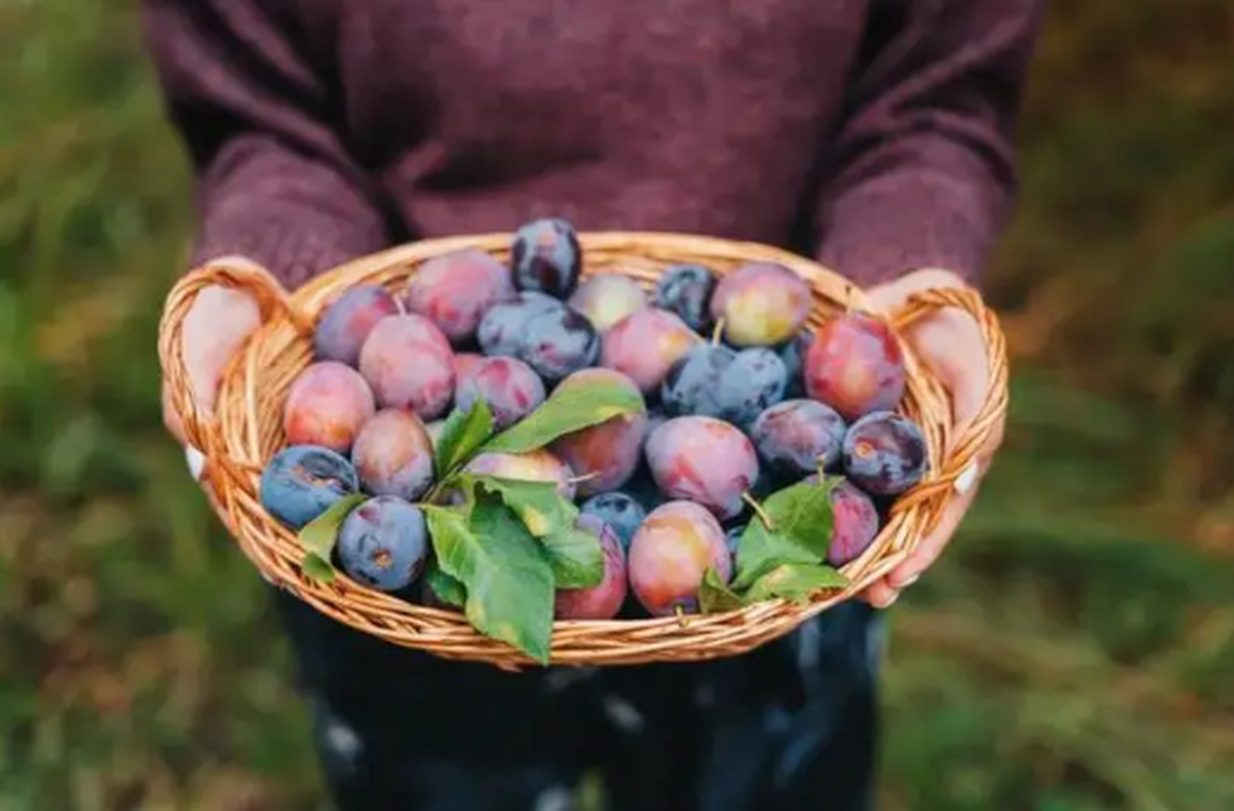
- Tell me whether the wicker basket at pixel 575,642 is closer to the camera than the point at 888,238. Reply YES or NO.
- YES
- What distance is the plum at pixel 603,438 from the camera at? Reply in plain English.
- Along the camera's viewing axis, the plum at pixel 603,438 is 110.4 centimeters out.
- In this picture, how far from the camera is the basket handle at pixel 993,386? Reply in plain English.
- The distance from the camera to the basket handle at pixel 993,386 is 111.0 centimeters.
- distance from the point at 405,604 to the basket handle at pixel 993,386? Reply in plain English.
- A straight line from the point at 405,604 to the basket handle at pixel 993,386 would be 27.1 centimeters long.
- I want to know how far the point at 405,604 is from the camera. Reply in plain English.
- The point at 405,604 appears at a camera distance of 104.3 centimeters.
